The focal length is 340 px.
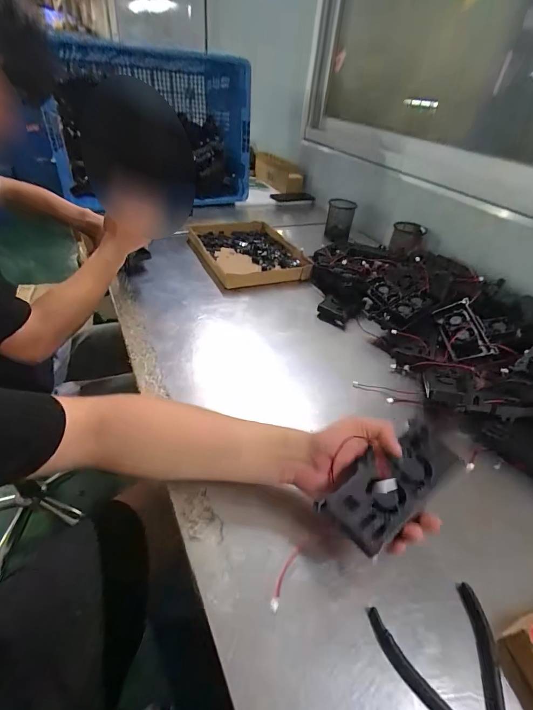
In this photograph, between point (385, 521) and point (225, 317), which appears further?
point (225, 317)

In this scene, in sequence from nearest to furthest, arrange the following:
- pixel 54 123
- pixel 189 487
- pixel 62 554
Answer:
pixel 189 487, pixel 62 554, pixel 54 123

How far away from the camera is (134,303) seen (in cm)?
70.6

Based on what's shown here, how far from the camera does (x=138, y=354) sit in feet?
1.873

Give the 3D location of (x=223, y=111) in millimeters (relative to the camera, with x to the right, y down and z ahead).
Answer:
(-159, -901, 1262)

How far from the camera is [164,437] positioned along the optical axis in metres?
0.376

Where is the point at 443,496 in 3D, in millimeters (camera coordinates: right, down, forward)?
(250, 201, 482)

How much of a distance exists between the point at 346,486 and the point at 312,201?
50.11 inches

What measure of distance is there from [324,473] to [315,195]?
4.296ft

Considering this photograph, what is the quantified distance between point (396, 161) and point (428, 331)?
0.667 m

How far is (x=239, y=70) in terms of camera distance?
104.5 cm

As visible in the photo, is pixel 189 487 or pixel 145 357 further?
pixel 145 357

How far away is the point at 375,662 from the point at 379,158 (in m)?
1.163

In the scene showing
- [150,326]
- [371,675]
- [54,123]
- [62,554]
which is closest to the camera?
[371,675]

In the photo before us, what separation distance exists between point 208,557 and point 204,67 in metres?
1.460

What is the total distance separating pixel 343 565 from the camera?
1.138ft

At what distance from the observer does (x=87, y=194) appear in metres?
1.074

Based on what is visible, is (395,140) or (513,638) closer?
(513,638)

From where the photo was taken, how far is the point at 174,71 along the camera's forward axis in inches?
49.10

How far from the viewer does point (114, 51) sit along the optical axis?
1.078 m

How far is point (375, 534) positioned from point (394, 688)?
119 mm

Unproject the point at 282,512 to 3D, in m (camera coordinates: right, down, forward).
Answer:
(0.019, 0.184, 0.398)

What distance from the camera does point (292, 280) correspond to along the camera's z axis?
2.703 feet
